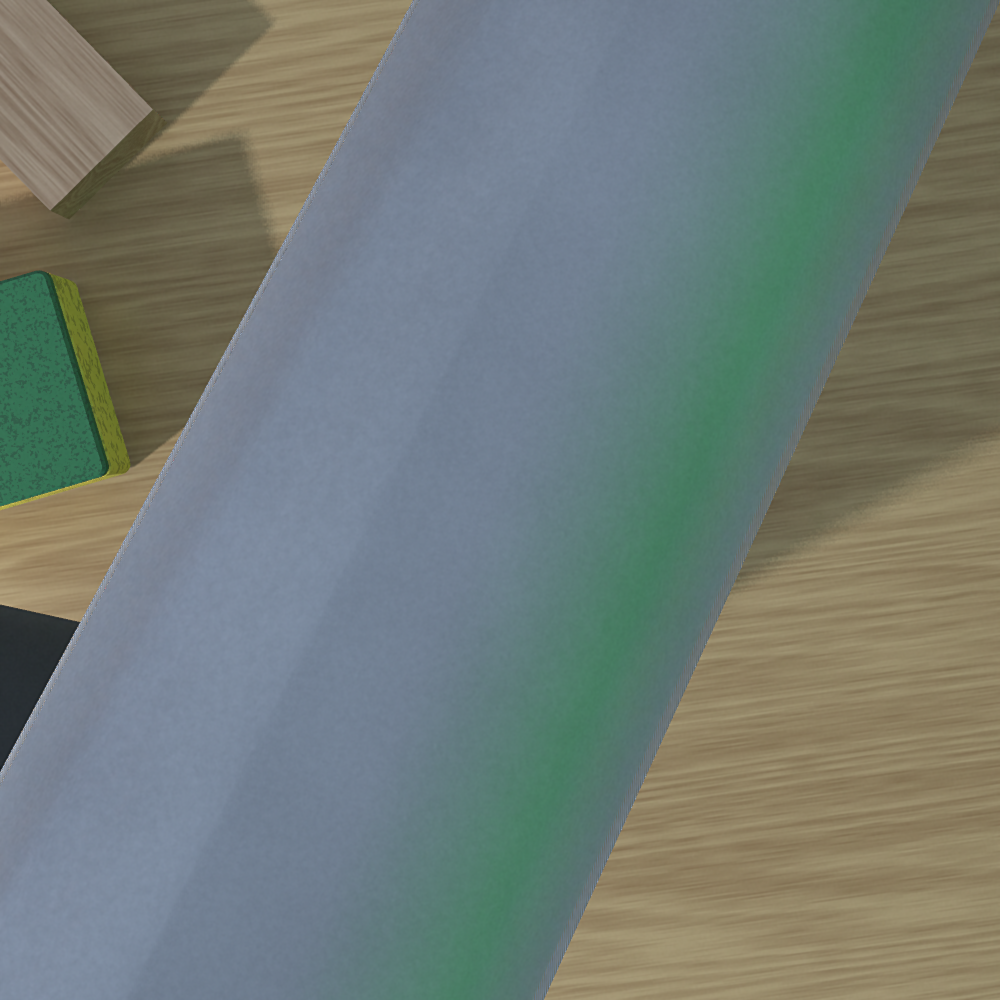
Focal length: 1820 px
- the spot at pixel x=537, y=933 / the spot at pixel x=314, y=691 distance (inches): 1.6
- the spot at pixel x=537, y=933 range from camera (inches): 8.2
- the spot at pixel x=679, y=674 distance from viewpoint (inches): 8.6
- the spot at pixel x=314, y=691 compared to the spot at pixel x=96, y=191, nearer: spot at pixel x=314, y=691
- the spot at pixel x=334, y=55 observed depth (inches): 22.6
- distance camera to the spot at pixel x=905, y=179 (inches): 9.2
